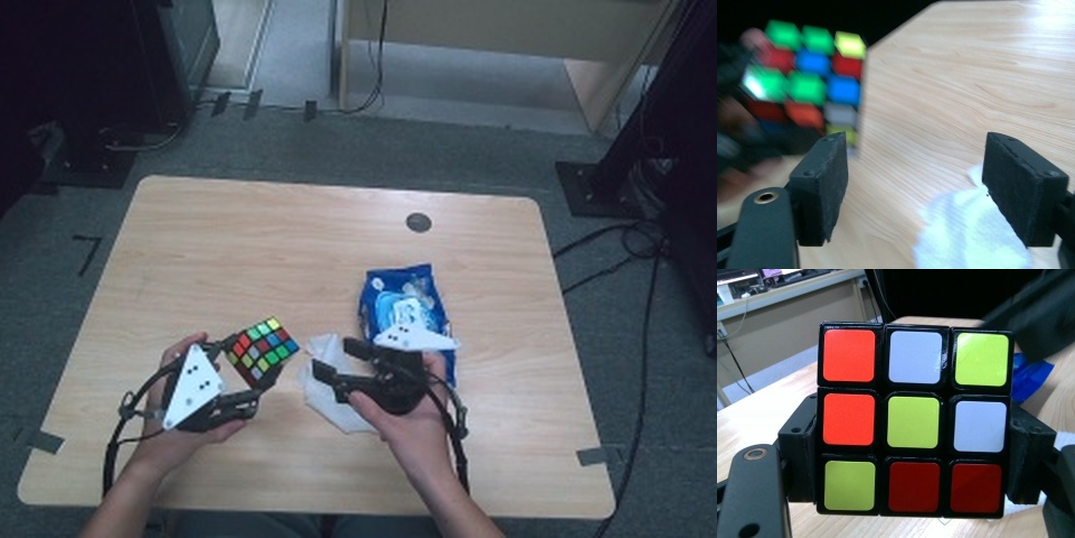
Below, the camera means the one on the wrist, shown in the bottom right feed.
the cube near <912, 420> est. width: 6.1 centimeters.
